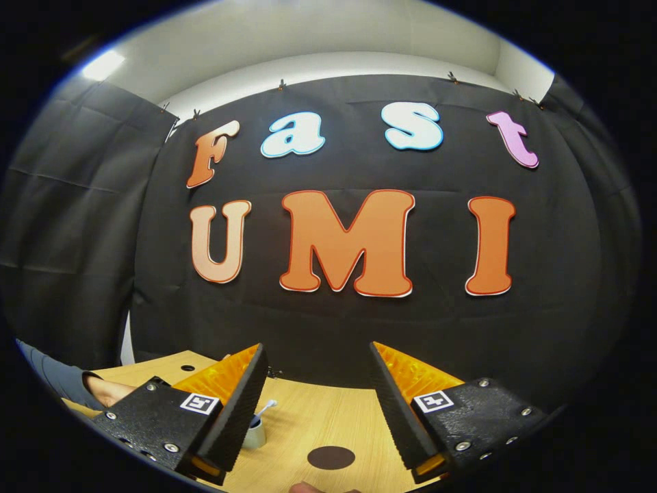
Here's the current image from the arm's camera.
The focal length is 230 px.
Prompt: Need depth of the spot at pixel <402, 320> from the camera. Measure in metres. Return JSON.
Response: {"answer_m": 0.527}

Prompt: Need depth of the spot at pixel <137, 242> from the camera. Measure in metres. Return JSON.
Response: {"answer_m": 0.892}

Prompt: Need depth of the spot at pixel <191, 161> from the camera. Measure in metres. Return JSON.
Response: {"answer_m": 0.924}

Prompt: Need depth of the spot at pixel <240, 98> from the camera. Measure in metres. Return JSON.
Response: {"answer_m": 1.031}

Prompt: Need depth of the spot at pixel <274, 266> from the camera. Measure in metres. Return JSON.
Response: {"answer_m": 0.667}

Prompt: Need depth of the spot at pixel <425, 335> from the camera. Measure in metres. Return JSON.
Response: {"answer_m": 0.502}

